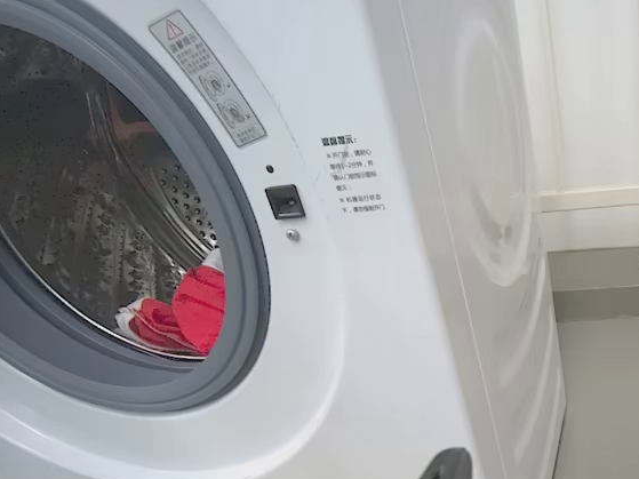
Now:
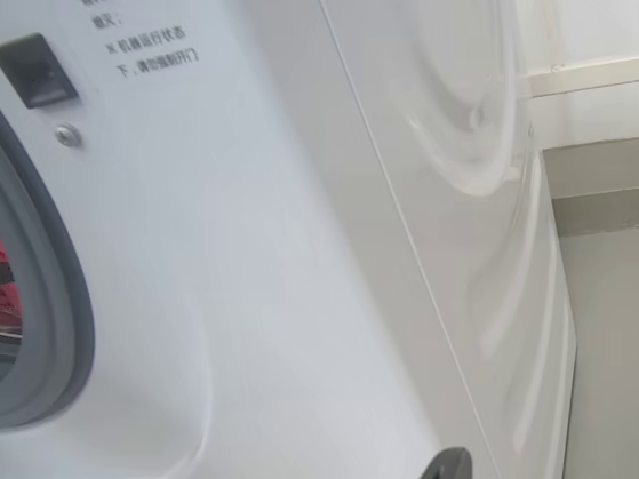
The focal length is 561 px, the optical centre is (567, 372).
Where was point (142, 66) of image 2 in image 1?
[355, 209]
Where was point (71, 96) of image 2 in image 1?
[302, 215]
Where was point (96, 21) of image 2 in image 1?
[338, 187]
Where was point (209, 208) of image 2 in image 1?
[368, 278]
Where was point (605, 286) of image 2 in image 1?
[593, 362]
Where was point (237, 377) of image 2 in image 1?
[354, 377]
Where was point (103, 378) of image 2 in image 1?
[255, 378]
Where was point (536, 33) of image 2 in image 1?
[550, 163]
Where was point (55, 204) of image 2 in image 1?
[267, 268]
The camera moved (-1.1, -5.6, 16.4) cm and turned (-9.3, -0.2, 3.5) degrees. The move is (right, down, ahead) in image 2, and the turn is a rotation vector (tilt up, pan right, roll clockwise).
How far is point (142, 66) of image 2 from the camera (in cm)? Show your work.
Match in image 1: (355, 209)
Lens distortion: too large to triangulate
Depth by eye ≈ 16.2 cm
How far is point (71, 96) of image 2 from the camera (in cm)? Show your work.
Match in image 1: (302, 215)
Lens distortion: too large to triangulate
Depth by eye ≈ 18.6 cm
